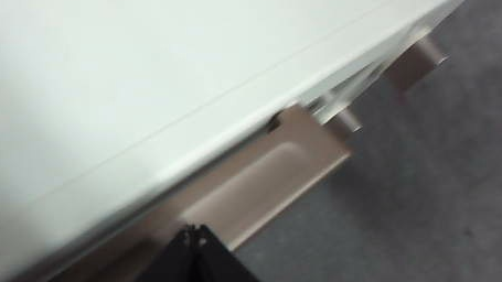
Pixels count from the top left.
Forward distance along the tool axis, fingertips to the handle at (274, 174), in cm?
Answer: about 4.3cm
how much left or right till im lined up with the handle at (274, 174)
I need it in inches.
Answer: right 1.0in
